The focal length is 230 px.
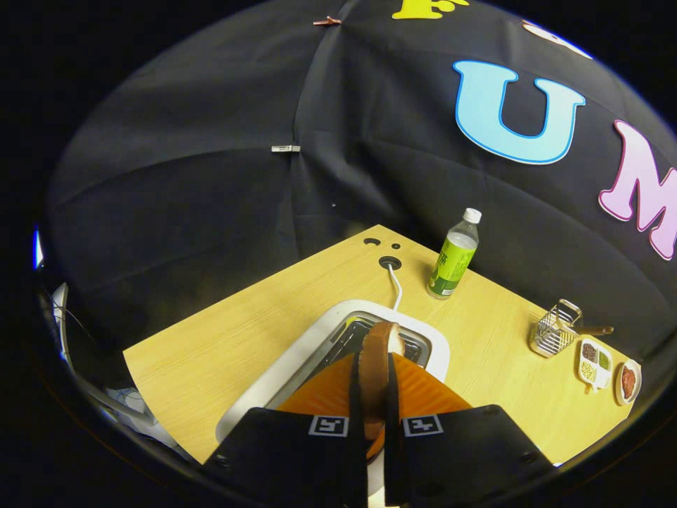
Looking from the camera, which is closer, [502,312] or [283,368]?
[283,368]

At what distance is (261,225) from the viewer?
0.783 m

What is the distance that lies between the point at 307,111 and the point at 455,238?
2.282 feet

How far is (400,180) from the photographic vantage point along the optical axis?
0.632 metres

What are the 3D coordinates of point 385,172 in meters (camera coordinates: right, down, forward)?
(0.135, -0.288, 0.659)

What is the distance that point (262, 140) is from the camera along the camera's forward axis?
25.04 inches

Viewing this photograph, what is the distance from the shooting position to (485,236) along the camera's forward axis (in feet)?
1.684

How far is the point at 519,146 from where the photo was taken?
1.162 feet

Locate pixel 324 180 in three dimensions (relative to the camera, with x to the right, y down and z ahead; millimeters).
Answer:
(-57, -303, 797)

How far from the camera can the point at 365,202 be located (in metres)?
0.755

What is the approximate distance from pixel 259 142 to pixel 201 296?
601 millimetres

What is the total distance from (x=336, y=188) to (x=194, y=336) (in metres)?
0.682

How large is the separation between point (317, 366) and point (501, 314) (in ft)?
1.461

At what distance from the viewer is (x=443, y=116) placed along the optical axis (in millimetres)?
454

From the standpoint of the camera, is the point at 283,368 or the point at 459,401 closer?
the point at 459,401

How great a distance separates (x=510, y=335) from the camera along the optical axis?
1.127 ft

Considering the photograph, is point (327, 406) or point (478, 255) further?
point (478, 255)

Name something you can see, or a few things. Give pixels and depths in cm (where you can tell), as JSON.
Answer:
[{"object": "white cord", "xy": [398, 298]}, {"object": "wooden table", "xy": [229, 339], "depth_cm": 34.1}, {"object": "small plate", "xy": [628, 381]}, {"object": "white toaster", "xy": [313, 345], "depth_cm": 17.3}, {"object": "green-labelled bottle", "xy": [455, 257], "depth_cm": 38.5}, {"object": "small wire basket", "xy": [556, 329]}]
